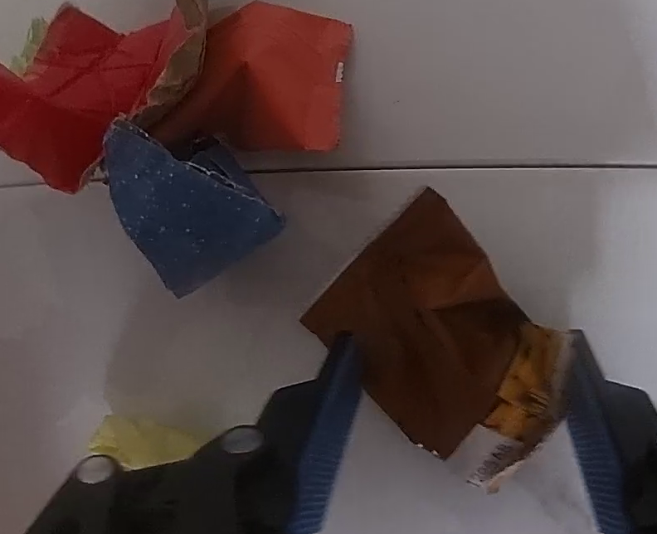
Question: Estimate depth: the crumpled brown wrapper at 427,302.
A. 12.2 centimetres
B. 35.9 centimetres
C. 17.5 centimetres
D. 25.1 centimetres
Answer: A. 12.2 centimetres

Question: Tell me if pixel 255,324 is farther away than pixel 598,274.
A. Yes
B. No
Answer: A. Yes

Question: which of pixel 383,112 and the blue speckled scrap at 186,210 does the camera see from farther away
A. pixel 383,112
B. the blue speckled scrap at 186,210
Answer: A. pixel 383,112

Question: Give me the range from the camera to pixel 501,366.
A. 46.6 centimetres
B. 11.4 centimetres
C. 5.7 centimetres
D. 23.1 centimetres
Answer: B. 11.4 centimetres

